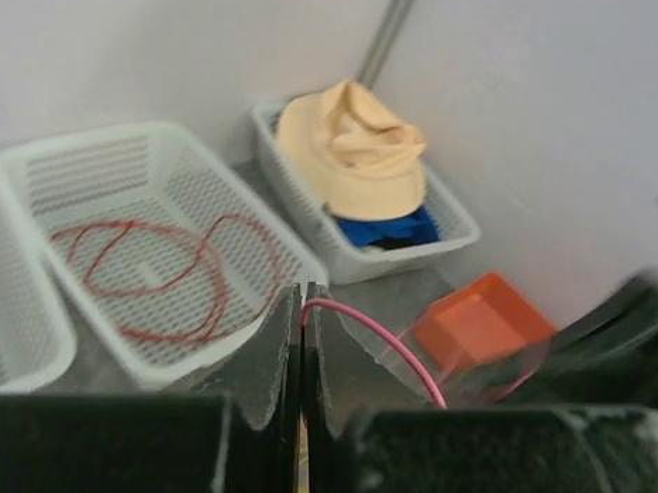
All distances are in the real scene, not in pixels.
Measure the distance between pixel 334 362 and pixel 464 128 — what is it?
83.9 centimetres

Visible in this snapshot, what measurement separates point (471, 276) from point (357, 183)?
0.906 feet

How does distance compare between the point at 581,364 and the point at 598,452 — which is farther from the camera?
the point at 581,364

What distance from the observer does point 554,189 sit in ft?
2.605

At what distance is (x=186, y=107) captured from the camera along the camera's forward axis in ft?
2.596

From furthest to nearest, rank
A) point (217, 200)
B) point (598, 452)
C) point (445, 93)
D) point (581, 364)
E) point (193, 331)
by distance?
1. point (445, 93)
2. point (217, 200)
3. point (193, 331)
4. point (581, 364)
5. point (598, 452)

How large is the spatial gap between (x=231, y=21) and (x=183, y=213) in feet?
0.887

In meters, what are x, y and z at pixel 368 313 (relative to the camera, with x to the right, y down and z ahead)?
(0.056, 0.095, 0.792)

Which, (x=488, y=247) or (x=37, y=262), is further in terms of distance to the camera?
(x=488, y=247)

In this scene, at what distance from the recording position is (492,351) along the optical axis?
2.714 feet

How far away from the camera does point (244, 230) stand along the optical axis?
2.359 ft

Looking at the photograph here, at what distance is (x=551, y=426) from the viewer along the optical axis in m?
0.033

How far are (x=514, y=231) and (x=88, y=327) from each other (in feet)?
2.024

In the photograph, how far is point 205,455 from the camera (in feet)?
0.105

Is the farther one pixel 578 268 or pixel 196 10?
pixel 578 268

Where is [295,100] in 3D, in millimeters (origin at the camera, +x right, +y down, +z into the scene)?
(-56, -240, 900)

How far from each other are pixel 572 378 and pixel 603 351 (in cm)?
1.9

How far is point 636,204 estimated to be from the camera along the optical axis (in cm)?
71.9

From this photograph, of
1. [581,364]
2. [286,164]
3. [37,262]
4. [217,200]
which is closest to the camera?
[581,364]

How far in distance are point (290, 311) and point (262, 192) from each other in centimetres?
78.5

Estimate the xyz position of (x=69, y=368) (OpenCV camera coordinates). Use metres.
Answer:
(-0.274, 0.129, 0.574)

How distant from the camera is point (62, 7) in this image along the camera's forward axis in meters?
0.583

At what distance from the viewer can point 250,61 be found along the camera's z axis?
803 millimetres
